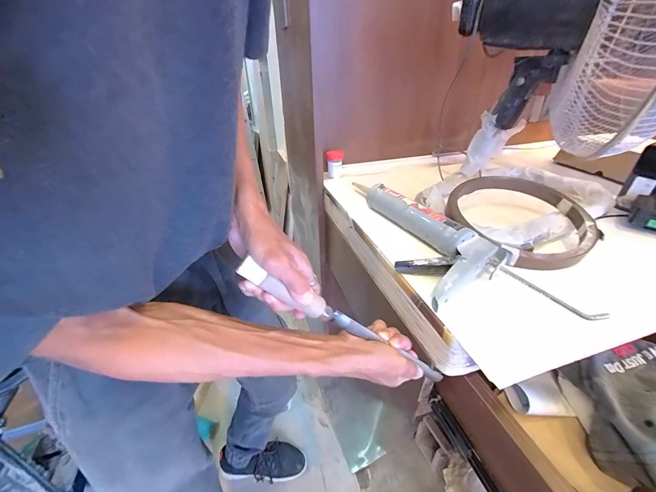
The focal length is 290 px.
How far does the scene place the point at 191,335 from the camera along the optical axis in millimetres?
282

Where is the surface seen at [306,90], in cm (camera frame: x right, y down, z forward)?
(-4.8, -35.1, 64.9)

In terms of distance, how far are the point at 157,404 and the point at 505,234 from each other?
1.805 feet

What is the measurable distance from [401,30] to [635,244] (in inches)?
27.28

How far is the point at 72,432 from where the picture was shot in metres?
0.33

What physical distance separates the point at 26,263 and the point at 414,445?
1.09m

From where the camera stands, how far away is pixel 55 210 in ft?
0.49

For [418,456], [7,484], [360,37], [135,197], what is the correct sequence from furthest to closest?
[418,456]
[360,37]
[7,484]
[135,197]

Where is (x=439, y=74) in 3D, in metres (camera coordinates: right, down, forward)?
(0.287, -0.441, 0.738)

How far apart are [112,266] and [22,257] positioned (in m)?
0.05

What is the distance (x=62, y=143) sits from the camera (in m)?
0.14

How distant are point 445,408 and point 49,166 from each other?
1.649 feet

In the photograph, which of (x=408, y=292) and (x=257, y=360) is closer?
(x=257, y=360)

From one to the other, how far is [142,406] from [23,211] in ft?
1.04

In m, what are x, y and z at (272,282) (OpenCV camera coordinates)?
(-0.058, 0.038, 0.298)

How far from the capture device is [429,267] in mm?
412

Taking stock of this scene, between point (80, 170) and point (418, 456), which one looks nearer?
point (80, 170)

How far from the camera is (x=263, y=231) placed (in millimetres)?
296

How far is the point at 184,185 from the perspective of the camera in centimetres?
22.5

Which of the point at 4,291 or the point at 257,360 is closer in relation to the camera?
the point at 4,291

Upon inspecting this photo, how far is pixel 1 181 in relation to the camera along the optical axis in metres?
0.13

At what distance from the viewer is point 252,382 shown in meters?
0.59

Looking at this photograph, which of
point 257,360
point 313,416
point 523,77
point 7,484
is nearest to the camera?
point 257,360
